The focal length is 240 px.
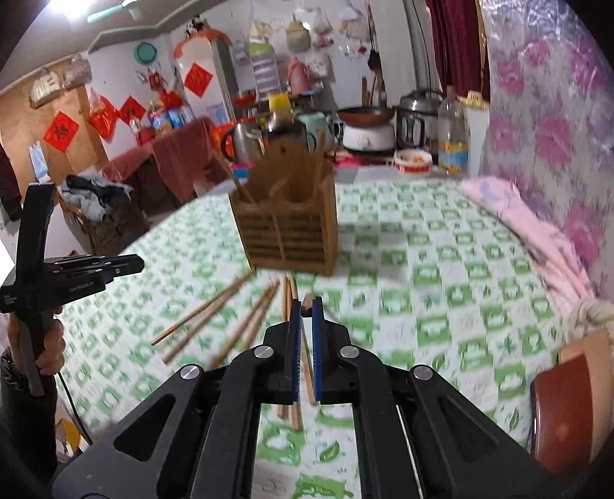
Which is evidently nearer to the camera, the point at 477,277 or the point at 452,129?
the point at 477,277

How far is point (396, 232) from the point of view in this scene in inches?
16.46

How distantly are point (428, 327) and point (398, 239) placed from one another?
0.625 ft

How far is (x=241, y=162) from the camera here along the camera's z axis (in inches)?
45.05

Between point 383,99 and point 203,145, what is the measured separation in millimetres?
1777

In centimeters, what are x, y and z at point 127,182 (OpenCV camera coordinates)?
(-166.6, -58.4, 166.7)

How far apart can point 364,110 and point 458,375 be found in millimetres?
1041

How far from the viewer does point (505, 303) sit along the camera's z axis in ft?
0.76

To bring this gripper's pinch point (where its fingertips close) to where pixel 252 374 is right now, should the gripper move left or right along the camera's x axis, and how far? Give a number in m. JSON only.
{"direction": "left", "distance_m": 0.019}

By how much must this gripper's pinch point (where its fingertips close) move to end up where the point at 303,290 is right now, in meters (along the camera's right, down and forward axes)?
(-0.007, 0.028, 0.207)

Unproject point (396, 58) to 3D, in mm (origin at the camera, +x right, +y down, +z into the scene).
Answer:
(795, -1688, 1513)

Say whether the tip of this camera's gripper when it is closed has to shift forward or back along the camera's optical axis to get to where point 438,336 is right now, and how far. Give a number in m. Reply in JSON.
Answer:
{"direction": "forward", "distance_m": 0.098}

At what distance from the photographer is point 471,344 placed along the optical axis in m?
0.20

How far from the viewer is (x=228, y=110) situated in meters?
2.15

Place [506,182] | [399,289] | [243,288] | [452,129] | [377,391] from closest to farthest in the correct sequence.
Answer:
1. [377,391]
2. [399,289]
3. [243,288]
4. [506,182]
5. [452,129]

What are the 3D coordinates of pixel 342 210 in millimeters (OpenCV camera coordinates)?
(77, -79, 526)

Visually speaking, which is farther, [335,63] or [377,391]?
[335,63]

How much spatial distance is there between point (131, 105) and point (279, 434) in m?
3.20

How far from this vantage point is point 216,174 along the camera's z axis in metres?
2.23

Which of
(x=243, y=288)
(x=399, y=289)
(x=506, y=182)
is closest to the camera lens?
(x=399, y=289)

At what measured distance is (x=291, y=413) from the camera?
0.613 feet

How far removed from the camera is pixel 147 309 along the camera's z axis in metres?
0.33

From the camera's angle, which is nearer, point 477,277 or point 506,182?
point 477,277

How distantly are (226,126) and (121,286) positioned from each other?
2.03 metres

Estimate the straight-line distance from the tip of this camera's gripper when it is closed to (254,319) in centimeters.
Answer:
19.7

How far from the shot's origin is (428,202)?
0.50 m

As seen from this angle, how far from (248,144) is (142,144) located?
3.555ft
